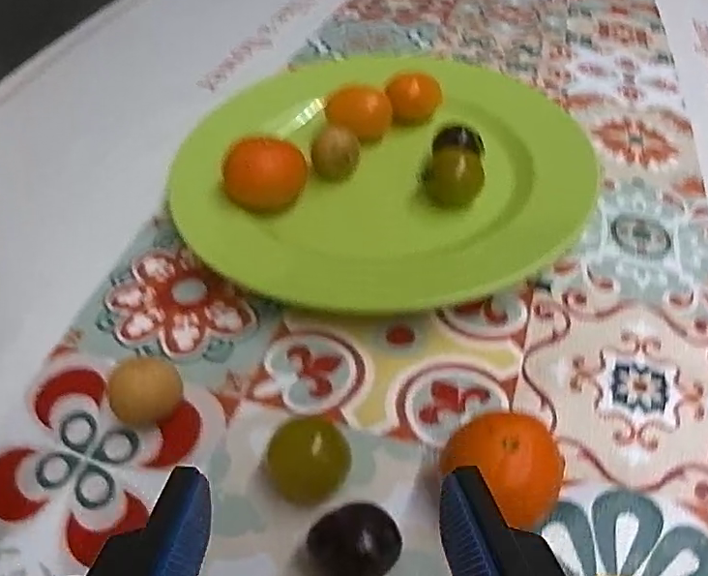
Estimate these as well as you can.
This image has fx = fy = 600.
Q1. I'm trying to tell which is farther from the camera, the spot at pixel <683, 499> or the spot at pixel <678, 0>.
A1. The spot at pixel <678, 0>

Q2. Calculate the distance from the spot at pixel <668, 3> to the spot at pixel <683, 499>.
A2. Roughly 21.1 inches

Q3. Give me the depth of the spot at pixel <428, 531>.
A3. Roughly 7.2 inches

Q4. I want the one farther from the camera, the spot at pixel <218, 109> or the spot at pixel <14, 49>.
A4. The spot at pixel <14, 49>

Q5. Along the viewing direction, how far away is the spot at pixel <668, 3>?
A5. Roughly 20.0 inches

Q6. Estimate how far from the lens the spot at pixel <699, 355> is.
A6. Roughly 8.7 inches

